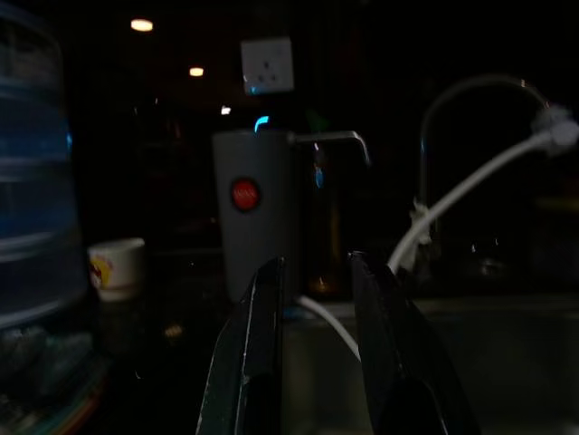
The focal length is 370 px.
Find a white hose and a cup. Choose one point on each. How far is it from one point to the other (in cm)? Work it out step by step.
White hose: pixel (304, 301), depth ≈ 55.0 cm
Cup: pixel (118, 260), depth ≈ 55.2 cm
Difference in the image plane ≈ 29.0 cm
Depth difference = 55.2 − 55.0 = 0.2 cm
Total distance = √(difference in the image plane² + depth difference²) = √(29.0² + 0.2²) = 29.0 cm
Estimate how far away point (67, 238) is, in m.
0.536
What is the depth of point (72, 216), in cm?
55.4
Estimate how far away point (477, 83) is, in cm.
49.9
